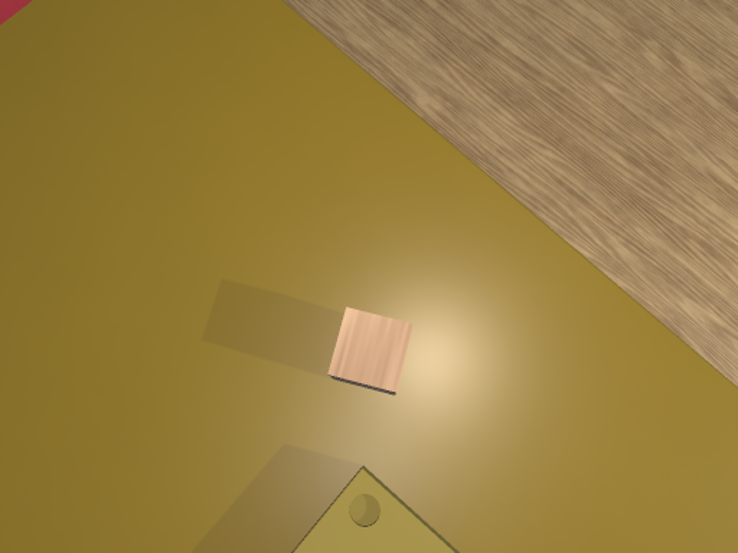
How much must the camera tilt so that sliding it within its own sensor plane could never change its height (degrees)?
14°.
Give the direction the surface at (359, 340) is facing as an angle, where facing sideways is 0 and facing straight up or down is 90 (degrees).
90°.
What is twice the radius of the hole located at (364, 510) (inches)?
0.6 inches.
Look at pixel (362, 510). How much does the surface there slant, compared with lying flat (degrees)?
0°.
